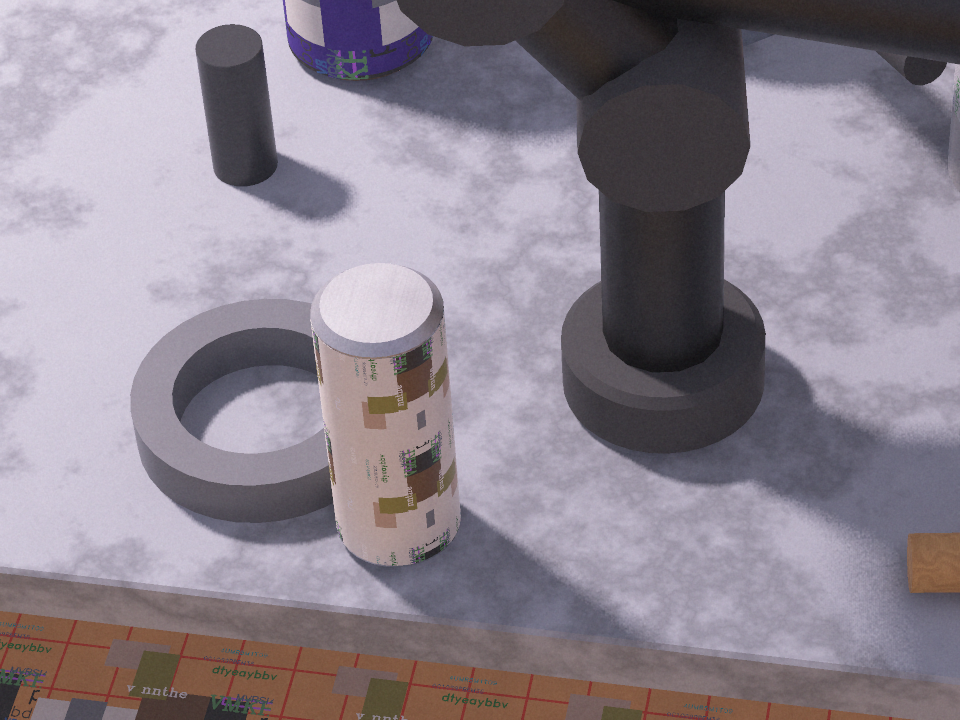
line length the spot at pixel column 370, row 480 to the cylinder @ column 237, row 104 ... 0.25 m
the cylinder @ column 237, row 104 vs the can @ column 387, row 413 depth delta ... 0.21 m
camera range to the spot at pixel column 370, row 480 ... 1.24 m
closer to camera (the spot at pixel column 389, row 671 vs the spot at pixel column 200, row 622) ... The spot at pixel column 200, row 622
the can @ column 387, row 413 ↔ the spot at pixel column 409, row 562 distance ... 0.09 m
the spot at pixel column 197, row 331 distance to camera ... 1.35 m
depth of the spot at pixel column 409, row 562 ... 1.28 m
